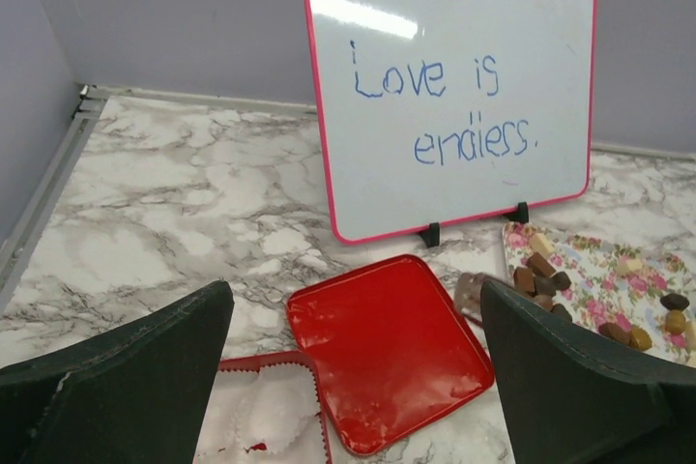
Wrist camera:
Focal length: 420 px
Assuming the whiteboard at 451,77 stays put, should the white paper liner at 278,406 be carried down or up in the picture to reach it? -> Up
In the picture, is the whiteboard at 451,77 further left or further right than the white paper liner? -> Right
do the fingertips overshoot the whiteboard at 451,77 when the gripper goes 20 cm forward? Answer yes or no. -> No
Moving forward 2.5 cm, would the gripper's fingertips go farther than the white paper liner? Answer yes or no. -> No
